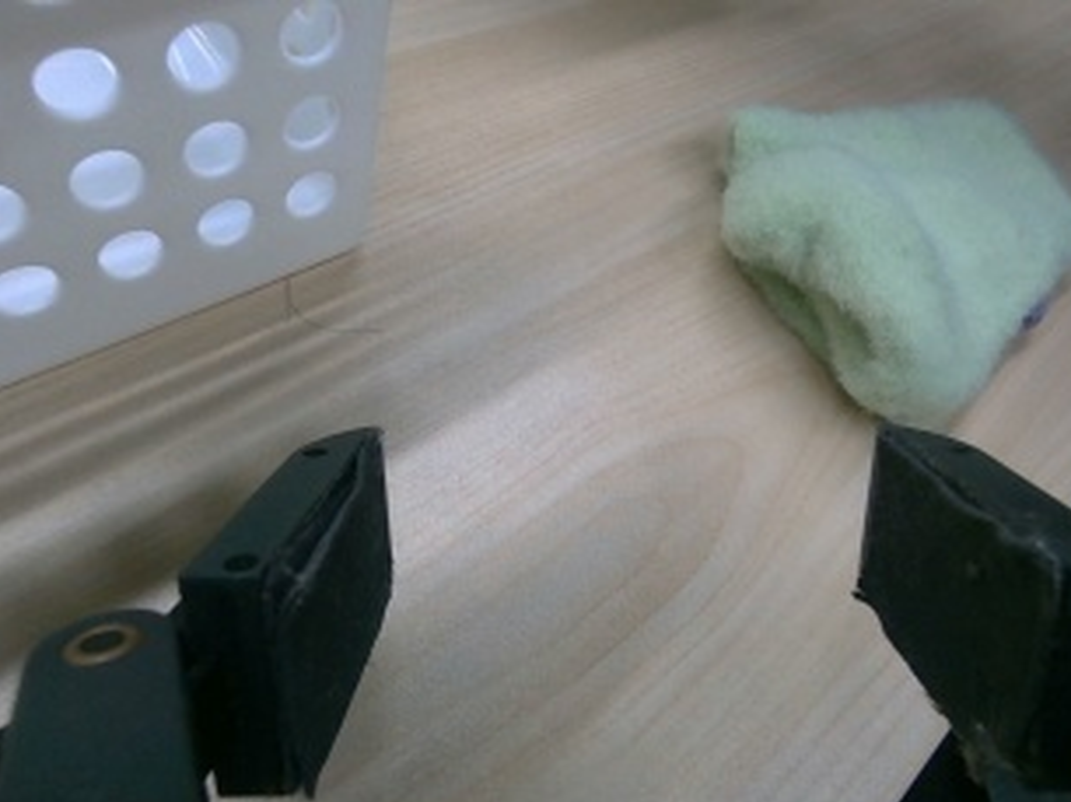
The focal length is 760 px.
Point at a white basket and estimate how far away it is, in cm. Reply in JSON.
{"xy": [141, 176], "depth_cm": 10.4}
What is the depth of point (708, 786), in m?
0.118
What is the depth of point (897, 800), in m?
0.125
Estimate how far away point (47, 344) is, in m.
0.118
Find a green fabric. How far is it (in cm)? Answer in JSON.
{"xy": [908, 229], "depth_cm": 15.6}
